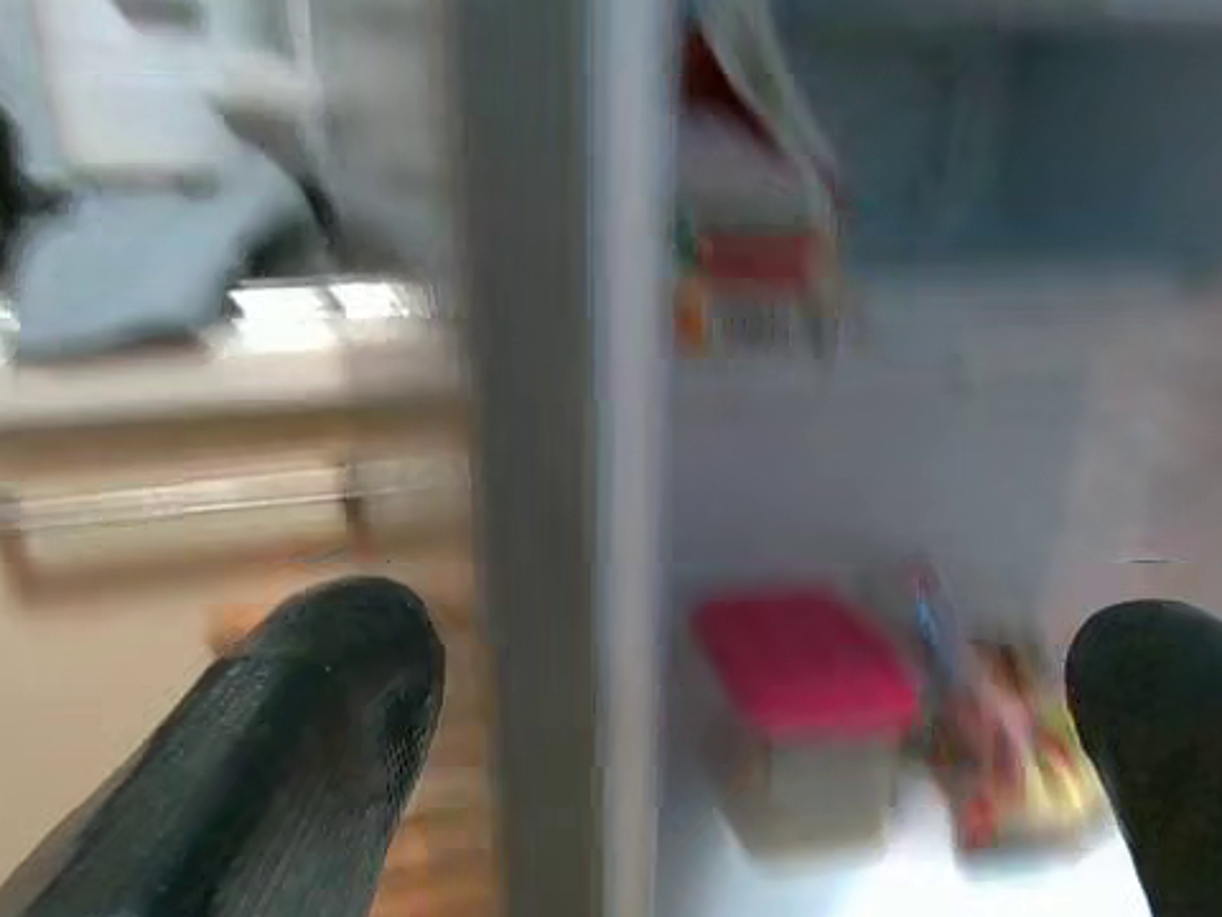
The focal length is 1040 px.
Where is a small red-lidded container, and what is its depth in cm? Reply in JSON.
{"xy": [815, 686], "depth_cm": 36.6}
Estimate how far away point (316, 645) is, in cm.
7.9
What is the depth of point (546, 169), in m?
0.142
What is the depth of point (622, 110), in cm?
14.2
